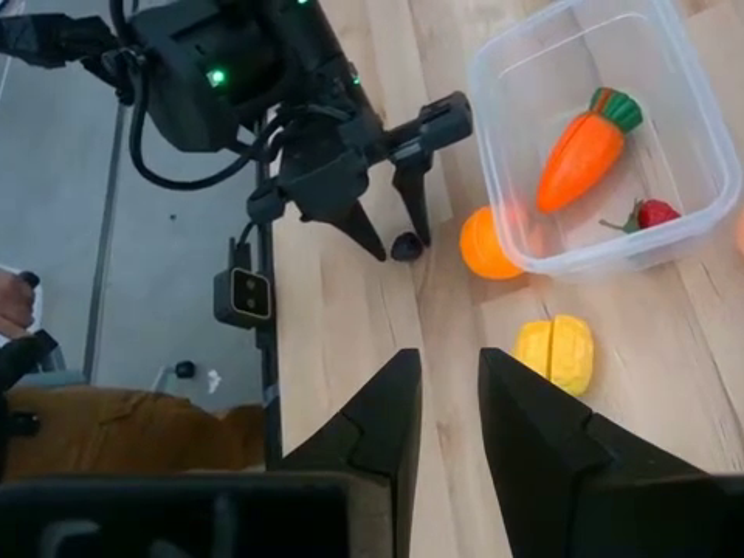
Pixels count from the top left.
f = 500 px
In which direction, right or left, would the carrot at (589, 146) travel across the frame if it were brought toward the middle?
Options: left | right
left
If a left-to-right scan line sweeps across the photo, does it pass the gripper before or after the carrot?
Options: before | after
before
